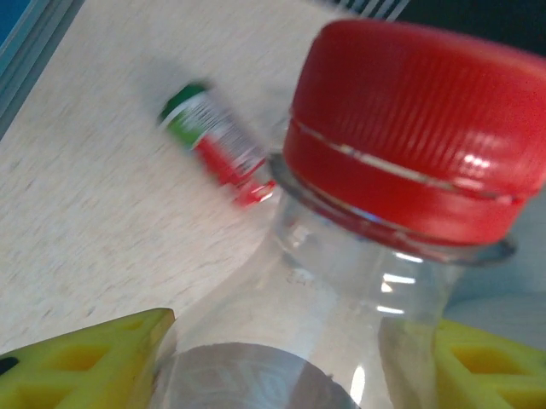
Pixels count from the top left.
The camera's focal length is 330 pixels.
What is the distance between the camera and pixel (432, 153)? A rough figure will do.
6 centimetres.
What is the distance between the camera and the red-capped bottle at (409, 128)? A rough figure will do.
6 centimetres.
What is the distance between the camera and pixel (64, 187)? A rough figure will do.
31 centimetres.
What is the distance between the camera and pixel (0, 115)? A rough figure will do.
32 centimetres.
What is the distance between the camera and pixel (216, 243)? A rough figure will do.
34 centimetres.
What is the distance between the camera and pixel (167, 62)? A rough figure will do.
38 centimetres.
